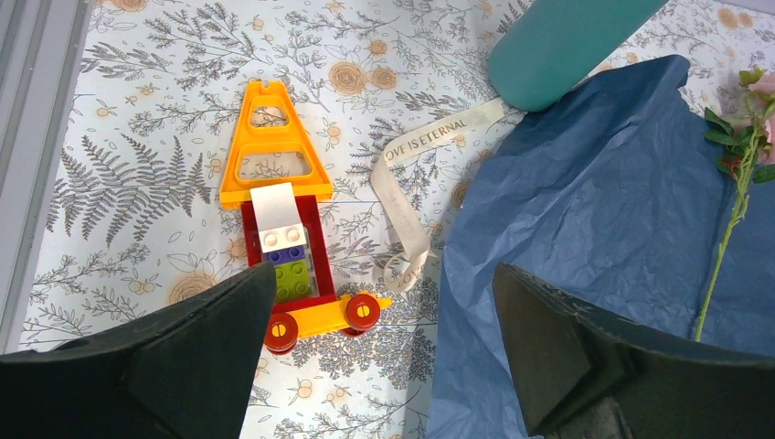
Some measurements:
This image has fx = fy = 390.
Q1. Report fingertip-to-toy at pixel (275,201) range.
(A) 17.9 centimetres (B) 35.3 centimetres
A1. A

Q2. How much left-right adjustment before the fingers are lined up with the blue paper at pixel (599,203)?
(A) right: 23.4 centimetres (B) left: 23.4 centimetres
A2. A

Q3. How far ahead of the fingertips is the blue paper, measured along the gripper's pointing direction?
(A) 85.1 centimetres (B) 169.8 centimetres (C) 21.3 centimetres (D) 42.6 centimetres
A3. C

